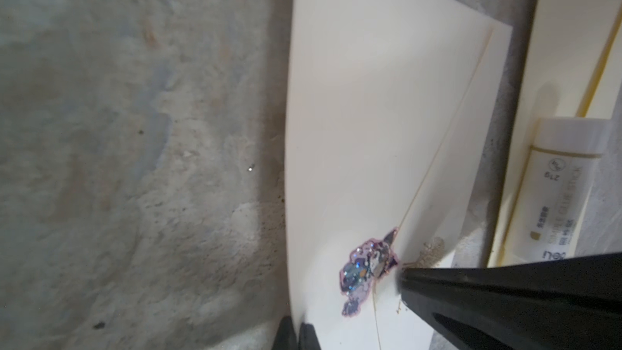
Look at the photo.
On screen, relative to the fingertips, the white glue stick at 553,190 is higher.
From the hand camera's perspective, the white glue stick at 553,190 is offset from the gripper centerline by 0.022 m up.
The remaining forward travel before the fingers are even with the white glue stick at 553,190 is 0.056 m.
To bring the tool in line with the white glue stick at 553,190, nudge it right.
